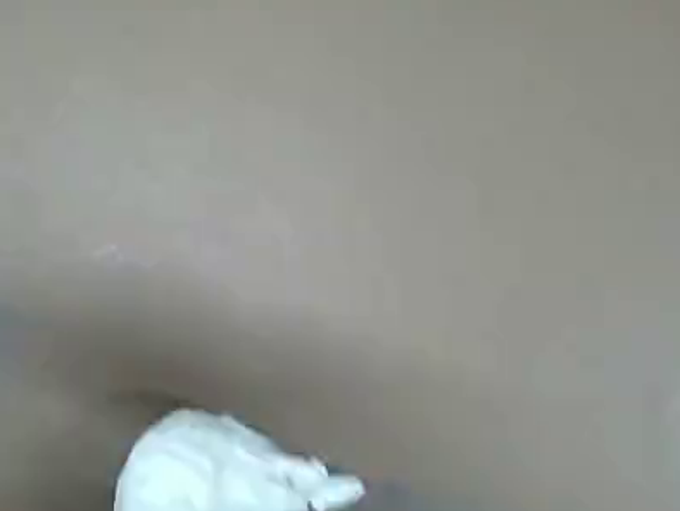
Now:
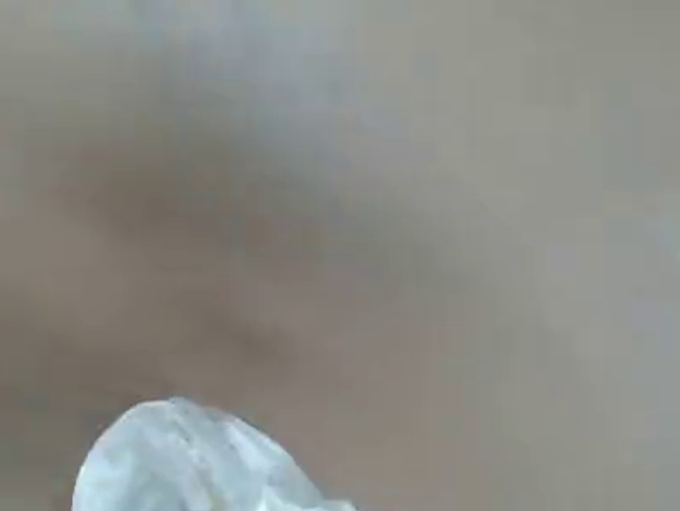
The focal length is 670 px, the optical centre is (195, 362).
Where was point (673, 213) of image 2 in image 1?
out of view
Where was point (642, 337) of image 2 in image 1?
out of view
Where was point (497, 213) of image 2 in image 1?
out of view
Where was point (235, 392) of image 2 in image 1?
out of view
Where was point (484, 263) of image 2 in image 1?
out of view
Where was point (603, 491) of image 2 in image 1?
out of view
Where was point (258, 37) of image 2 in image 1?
out of view
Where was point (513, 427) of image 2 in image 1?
out of view
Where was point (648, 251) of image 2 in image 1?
out of view
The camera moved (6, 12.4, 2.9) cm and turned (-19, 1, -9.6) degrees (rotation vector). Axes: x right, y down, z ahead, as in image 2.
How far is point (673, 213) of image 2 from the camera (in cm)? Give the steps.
In image 1: out of view, so can't triangulate
Depth: about 30.4 cm
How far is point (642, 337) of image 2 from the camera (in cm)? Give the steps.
In image 1: out of view, so can't triangulate
Depth: about 33.2 cm
